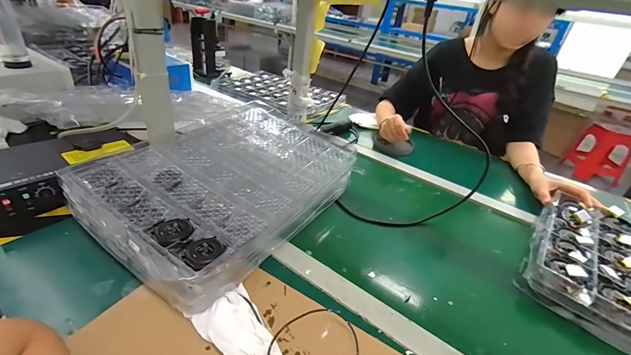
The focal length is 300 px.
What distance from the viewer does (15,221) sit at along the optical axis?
18.71 inches

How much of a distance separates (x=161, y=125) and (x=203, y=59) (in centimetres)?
70.5

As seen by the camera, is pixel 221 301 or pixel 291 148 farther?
pixel 291 148

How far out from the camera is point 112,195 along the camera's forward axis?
0.45 metres

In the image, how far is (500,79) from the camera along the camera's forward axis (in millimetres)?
917

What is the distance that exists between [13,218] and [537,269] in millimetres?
831

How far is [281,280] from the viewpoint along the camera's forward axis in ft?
1.47

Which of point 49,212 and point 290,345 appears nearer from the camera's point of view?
point 290,345

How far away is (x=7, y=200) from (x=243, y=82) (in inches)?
33.00

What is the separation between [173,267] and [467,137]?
0.99 metres

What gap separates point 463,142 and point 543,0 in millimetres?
437

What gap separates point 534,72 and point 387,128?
1.587ft

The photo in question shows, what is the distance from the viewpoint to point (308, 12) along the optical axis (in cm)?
79.9

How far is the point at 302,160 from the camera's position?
0.61 metres

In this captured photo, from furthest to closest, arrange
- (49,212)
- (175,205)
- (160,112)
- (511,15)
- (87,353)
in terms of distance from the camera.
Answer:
1. (511,15)
2. (160,112)
3. (49,212)
4. (175,205)
5. (87,353)

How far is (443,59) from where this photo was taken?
960 mm

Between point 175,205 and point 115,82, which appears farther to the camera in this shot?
point 115,82

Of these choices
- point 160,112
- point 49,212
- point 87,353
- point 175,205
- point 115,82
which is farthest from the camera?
point 115,82

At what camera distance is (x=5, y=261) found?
16.43 inches

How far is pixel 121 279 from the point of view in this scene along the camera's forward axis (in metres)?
0.41

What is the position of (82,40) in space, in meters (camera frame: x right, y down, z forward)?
(-0.855, -0.501, 1.111)

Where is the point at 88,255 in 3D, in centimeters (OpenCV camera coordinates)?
(-33.0, 11.4, 44.0)

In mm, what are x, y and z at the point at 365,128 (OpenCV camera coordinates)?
(166, -161, 999)
